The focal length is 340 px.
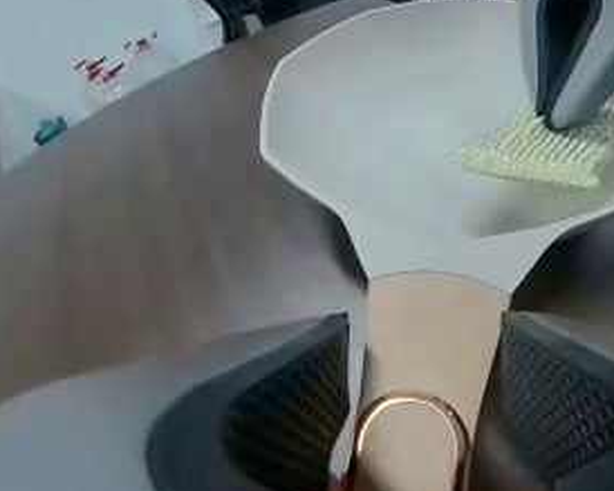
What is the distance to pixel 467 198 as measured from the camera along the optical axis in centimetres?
23.9

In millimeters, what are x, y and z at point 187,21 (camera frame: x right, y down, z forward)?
(-856, -1341, 1933)

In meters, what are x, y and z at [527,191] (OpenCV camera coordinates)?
(0.166, -0.035, 0.220)

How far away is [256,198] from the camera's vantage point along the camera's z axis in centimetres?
31.7

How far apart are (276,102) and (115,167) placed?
0.286 m

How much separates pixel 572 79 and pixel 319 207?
0.213 metres

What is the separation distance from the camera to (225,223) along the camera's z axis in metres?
0.311

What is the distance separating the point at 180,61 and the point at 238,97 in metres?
1.960

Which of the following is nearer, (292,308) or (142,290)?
(292,308)

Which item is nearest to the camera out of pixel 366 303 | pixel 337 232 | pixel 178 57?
pixel 366 303

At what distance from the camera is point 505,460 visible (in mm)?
155

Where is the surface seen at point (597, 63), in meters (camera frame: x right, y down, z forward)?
(0.138, -0.085, 0.108)

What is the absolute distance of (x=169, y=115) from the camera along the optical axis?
0.461 metres

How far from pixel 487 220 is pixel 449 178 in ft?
0.173

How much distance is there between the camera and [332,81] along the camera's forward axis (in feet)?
0.913

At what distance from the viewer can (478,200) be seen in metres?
0.234

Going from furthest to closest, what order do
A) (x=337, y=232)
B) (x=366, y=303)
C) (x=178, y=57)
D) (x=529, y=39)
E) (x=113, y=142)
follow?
1. (x=178, y=57)
2. (x=113, y=142)
3. (x=337, y=232)
4. (x=366, y=303)
5. (x=529, y=39)

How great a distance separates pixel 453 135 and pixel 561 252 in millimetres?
147

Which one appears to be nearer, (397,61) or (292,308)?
(292,308)

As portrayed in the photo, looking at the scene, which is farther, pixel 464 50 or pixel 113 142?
pixel 113 142

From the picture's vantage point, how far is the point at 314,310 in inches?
9.43

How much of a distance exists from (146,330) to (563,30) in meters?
0.359

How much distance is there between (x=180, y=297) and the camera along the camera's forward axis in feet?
0.926
